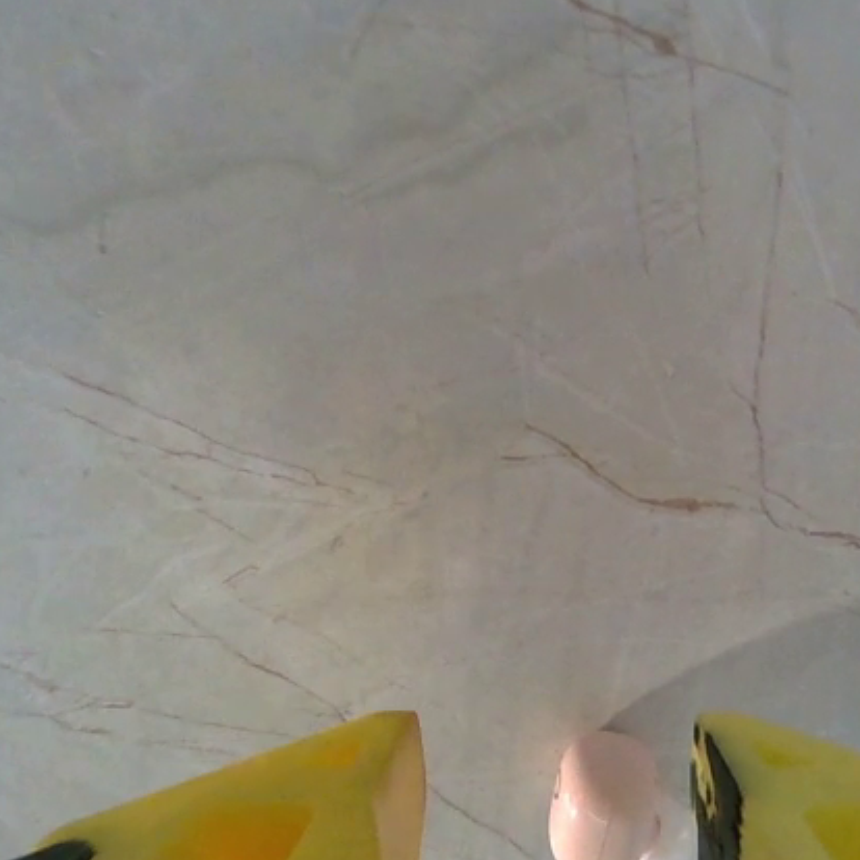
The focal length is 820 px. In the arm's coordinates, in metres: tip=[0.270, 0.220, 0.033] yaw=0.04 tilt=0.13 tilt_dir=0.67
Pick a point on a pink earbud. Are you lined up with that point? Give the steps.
Pink earbud: pixel (617, 827)
Spot straight below the gripper: (539, 644)
Error right in the picture ≈ 0.009 m
Error up in the picture ≈ -0.023 m
Picture right, in the arm's axes = (cos(yaw), sin(yaw)) = (cos(0.04), sin(0.04)) = (0.999, 0.040)
Picture up, in the arm's axes = (-sin(yaw), cos(yaw)) = (-0.040, 0.999)
Move = error right × picture right + error up × picture up = 0.009 × (0.999, 0.040) + (-0.023) × (-0.040, 0.999) = (0.010, -0.023) m
Goal = tip + move = (0.270, 0.220) + (0.010, -0.023) = (0.280, 0.197) m
Length of the move = √(0.010² + (-0.023)²) = 0.025 m
Lined up (within 0.02 m)? 0.025 ≥ 0.02, so no
